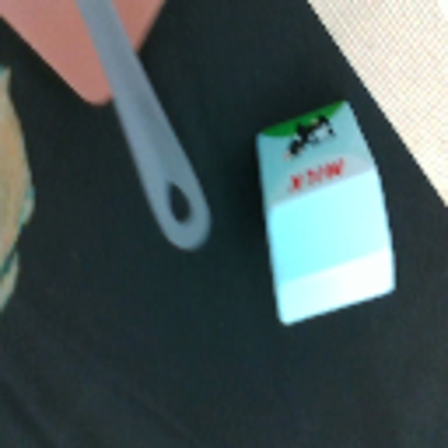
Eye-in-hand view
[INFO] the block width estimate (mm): 51
